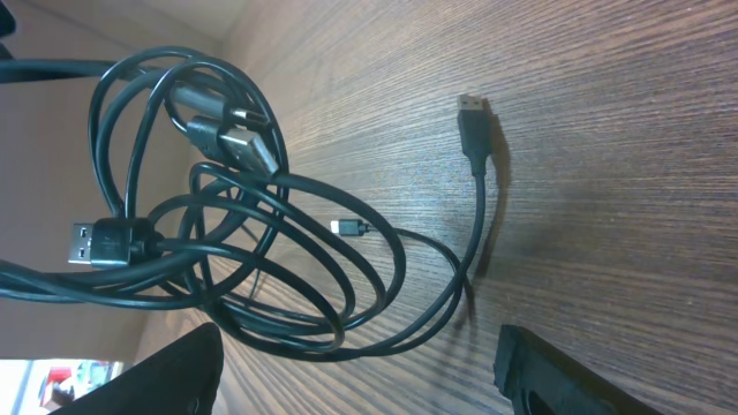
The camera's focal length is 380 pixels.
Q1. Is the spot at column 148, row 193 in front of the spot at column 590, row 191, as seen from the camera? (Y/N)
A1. N

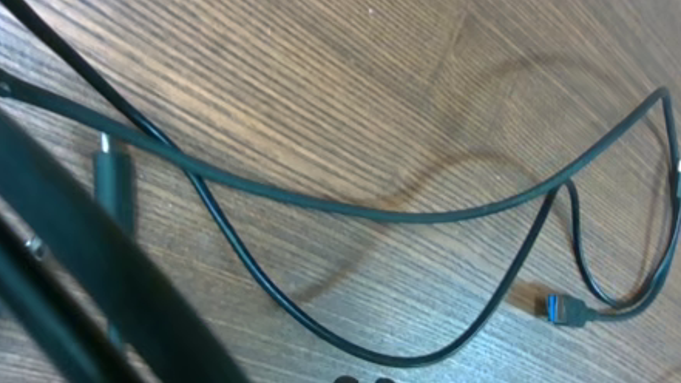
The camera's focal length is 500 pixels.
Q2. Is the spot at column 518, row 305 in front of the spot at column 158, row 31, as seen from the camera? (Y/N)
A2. N

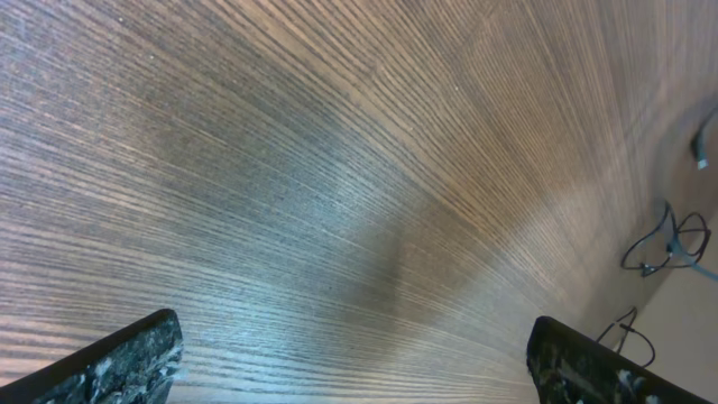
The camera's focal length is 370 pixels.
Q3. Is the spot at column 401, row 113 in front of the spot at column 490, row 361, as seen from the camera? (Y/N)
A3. Y

